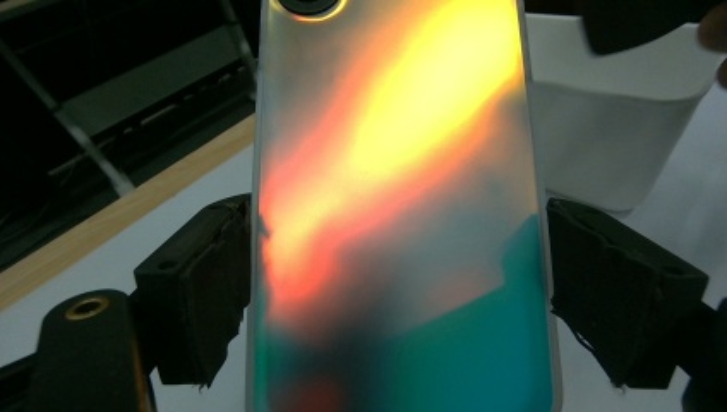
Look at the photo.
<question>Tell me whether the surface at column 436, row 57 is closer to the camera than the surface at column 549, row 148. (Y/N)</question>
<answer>Y</answer>
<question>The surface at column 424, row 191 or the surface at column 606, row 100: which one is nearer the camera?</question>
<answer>surface at column 424, row 191</answer>
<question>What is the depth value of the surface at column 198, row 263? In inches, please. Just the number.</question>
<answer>2.6</answer>
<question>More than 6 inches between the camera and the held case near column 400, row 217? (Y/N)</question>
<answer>N</answer>
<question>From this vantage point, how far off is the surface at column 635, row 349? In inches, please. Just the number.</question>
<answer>2.6</answer>
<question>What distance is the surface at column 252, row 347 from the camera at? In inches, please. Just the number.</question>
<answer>3.2</answer>
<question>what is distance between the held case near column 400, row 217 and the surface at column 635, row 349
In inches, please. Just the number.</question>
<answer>2.0</answer>
